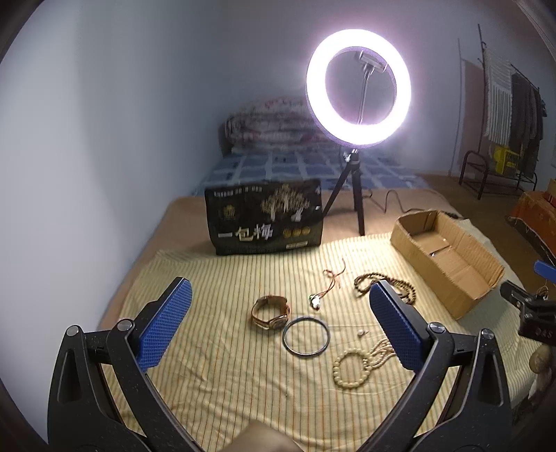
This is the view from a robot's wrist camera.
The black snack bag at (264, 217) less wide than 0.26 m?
yes
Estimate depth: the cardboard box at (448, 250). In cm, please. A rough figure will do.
39 cm
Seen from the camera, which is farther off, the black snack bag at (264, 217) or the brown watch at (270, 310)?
the black snack bag
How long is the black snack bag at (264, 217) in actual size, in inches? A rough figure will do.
9 in
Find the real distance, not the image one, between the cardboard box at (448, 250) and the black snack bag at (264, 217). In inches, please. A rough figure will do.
18 in
